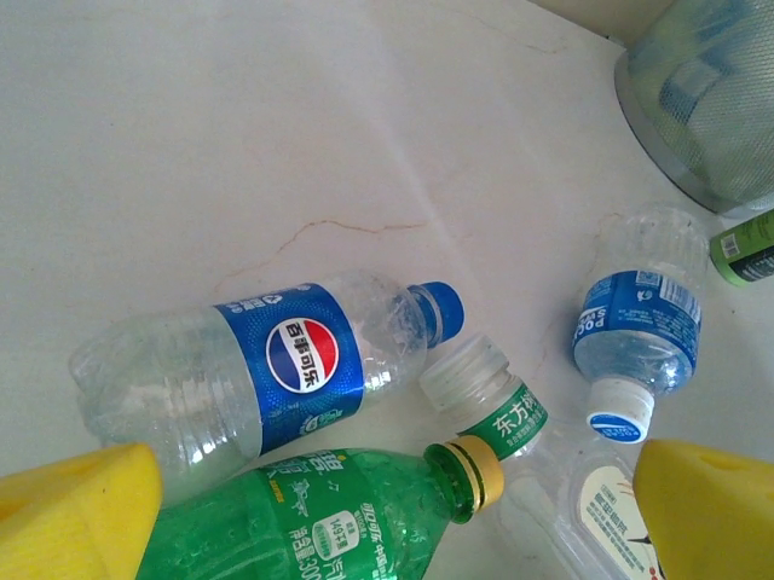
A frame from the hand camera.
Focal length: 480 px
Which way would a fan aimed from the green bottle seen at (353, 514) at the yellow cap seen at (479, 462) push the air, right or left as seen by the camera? right
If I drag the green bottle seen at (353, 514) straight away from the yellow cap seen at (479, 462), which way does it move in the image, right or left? left
